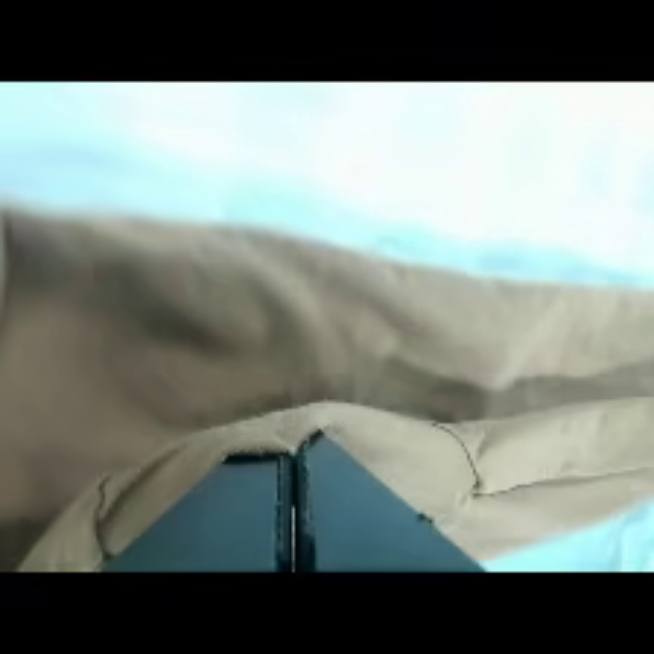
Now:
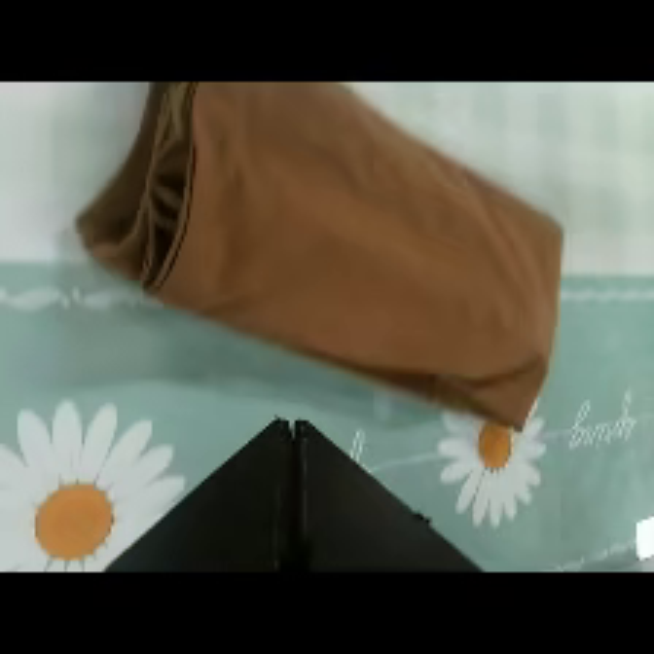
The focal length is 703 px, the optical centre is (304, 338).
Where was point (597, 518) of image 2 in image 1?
out of view
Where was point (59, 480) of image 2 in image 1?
out of view
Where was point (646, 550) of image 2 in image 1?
out of view
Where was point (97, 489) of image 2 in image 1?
out of view
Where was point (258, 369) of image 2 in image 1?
out of view
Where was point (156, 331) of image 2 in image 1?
out of view
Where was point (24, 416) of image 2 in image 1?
out of view
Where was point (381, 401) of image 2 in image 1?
out of view
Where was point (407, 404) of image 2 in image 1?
out of view
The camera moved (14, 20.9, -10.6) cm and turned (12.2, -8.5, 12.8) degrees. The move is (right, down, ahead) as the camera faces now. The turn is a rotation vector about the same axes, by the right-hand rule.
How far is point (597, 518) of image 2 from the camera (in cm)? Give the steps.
Match in image 1: out of view, so can't triangulate
Depth by eye ~ 58.8 cm
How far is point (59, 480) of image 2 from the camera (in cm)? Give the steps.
Match in image 1: out of view, so can't triangulate
Depth by eye ~ 34.0 cm
